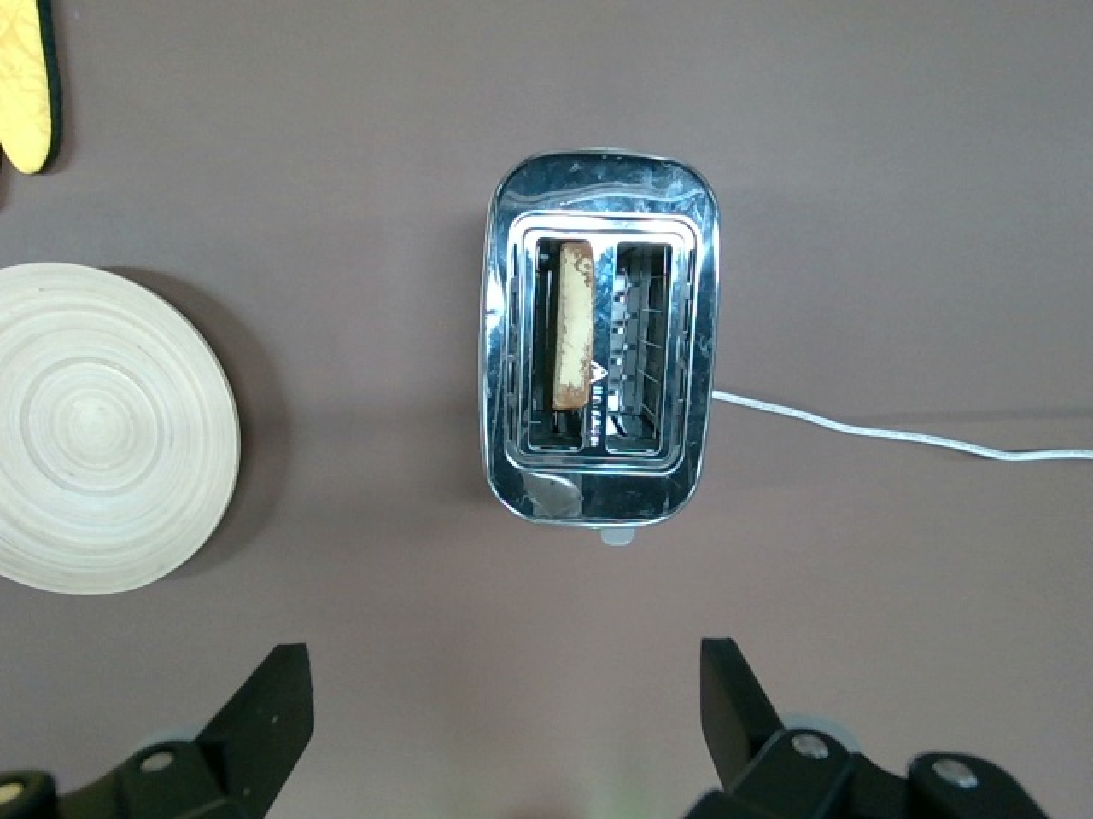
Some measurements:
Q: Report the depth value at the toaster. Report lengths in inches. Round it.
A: 17 inches
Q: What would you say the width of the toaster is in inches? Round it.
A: 6 inches
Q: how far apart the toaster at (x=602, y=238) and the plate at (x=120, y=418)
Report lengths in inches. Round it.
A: 19 inches
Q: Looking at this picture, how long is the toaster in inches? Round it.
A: 10 inches
